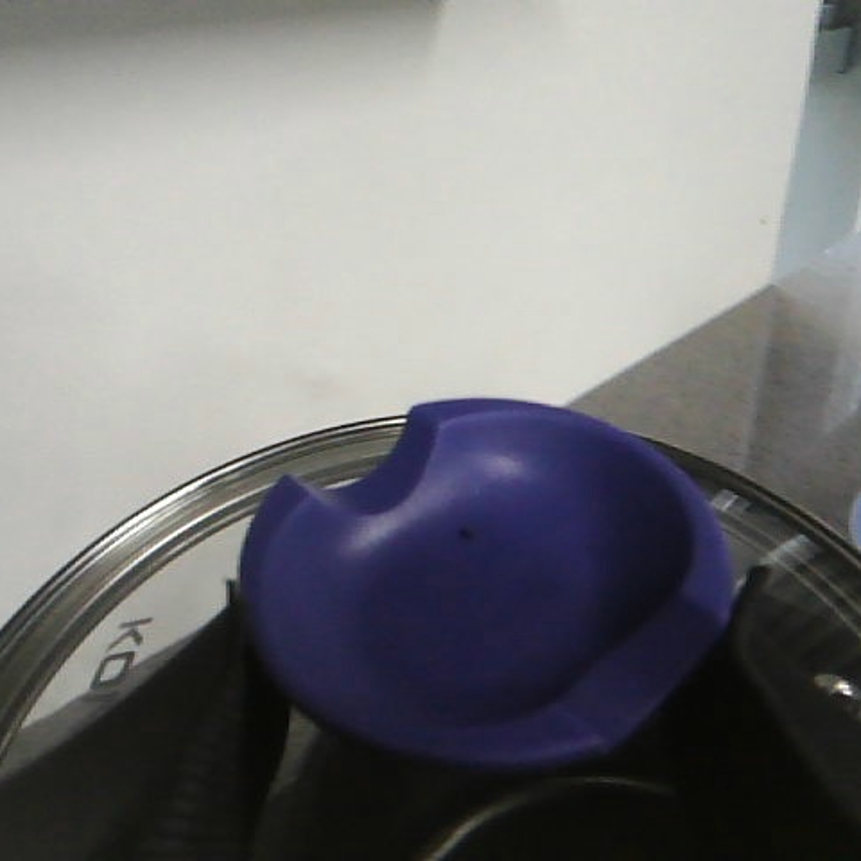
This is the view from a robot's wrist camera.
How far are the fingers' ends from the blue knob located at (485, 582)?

0.4 in

